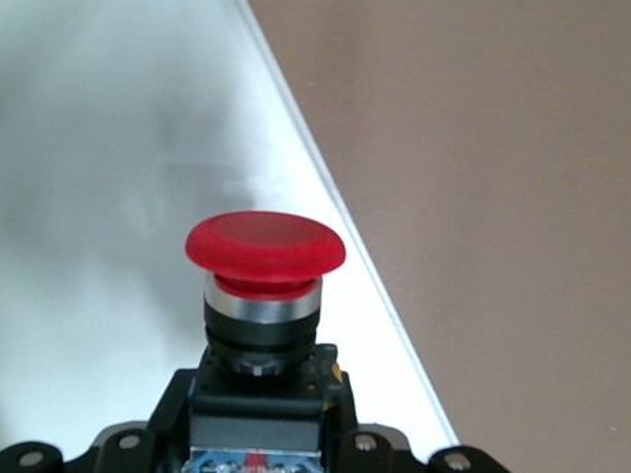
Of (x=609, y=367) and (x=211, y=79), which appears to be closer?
(x=211, y=79)

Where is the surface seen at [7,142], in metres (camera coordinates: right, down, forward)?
(-0.186, -0.057, 0.308)

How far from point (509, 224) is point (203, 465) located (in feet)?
0.957

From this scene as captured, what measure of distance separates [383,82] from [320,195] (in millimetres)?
84

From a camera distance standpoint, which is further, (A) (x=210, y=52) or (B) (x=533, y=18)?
(B) (x=533, y=18)

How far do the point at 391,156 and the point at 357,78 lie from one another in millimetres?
55

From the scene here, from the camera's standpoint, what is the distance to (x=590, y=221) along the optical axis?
0.374 metres

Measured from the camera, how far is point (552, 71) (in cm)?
35.5

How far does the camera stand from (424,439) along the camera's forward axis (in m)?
0.381

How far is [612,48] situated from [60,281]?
0.396m

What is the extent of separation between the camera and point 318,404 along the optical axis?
0.427 feet

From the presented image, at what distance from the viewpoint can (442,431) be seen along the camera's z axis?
0.382 meters

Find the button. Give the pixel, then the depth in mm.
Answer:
(263,246), 127 mm

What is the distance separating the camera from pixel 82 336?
1.088 ft

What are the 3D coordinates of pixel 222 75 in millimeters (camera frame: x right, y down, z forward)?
(-58, -101, 323)

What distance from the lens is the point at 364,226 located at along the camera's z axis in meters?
0.353

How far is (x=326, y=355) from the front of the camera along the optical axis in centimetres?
15.1

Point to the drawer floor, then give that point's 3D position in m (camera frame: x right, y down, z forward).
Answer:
(25, 153), at (-0.176, -0.050, 0.310)

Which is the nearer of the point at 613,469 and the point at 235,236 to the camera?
the point at 235,236
